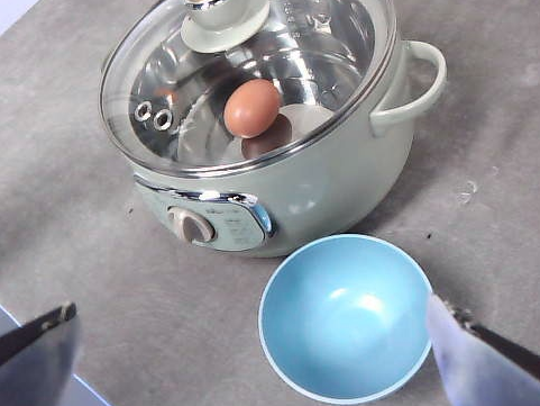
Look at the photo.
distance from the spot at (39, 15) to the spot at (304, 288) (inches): 27.9
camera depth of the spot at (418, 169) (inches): 18.1
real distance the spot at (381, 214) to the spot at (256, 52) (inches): 7.4
